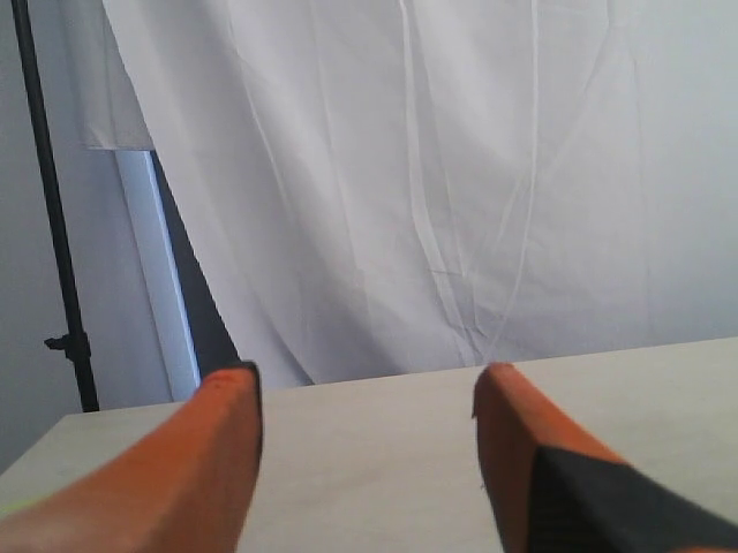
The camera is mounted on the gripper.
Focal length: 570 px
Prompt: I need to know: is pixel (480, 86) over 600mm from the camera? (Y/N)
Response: Y

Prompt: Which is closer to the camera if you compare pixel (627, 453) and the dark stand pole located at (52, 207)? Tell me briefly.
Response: Closer: pixel (627, 453)

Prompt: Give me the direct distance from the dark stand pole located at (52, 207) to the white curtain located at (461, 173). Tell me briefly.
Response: Somewhere around 560mm.

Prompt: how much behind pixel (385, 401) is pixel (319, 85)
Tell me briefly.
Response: About 132mm.

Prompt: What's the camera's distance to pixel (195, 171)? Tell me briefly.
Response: 821mm.

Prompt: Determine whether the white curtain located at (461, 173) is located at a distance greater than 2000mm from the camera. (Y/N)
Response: N

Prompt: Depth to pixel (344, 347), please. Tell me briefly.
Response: Estimated at 879mm.

